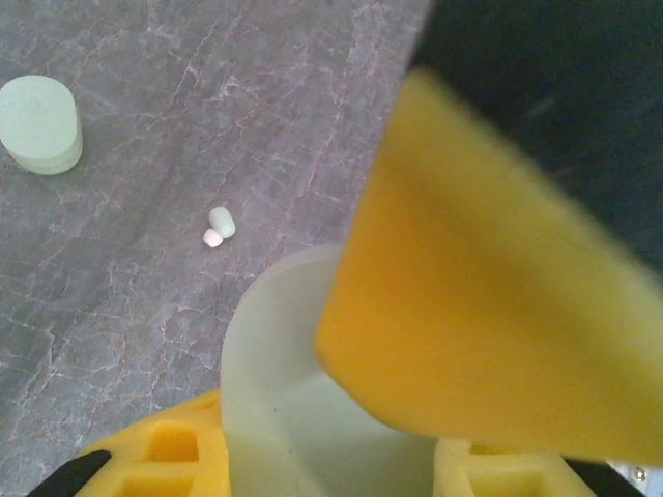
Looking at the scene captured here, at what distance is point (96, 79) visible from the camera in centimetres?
28.6

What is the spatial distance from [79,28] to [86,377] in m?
0.248

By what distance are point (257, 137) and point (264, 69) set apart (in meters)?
0.067

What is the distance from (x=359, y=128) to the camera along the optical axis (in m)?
0.345

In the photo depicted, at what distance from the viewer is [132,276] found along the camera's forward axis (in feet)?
0.817

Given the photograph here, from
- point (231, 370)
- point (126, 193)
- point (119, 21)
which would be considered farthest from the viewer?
point (119, 21)

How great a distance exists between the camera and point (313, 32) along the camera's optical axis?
36.7cm

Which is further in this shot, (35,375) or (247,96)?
(247,96)

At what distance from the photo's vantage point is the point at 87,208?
0.255 meters

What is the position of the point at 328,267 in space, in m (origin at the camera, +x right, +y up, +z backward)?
(0.000, -0.003, -0.077)

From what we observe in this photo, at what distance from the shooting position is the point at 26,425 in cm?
20.9

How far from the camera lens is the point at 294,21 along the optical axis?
1.195 feet

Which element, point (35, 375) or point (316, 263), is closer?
point (316, 263)

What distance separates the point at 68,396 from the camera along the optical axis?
0.717ft

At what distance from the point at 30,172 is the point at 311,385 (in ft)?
0.884

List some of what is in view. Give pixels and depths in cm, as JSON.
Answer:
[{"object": "smooth oval case", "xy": [277, 395], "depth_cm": 6.5}]

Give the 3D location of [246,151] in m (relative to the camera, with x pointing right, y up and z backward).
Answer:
(-0.060, 0.073, -0.303)

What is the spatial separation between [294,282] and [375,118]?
1.009 ft
